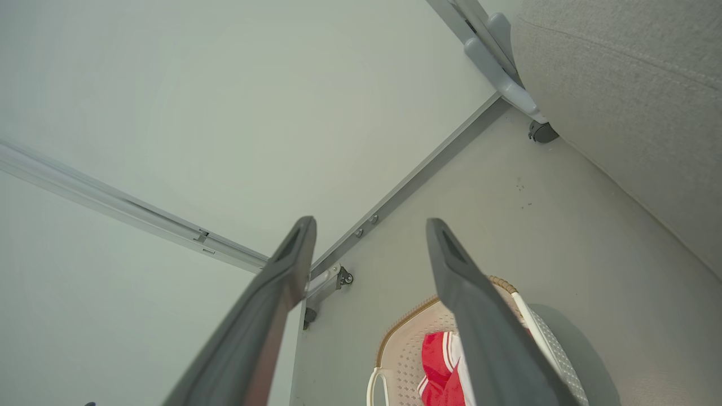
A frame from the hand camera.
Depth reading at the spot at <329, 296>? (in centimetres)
104.6 centimeters
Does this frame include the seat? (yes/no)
yes
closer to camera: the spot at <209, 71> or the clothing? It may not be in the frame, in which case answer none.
the clothing
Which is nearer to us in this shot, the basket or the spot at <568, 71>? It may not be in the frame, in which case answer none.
the spot at <568, 71>
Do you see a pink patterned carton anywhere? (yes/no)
no
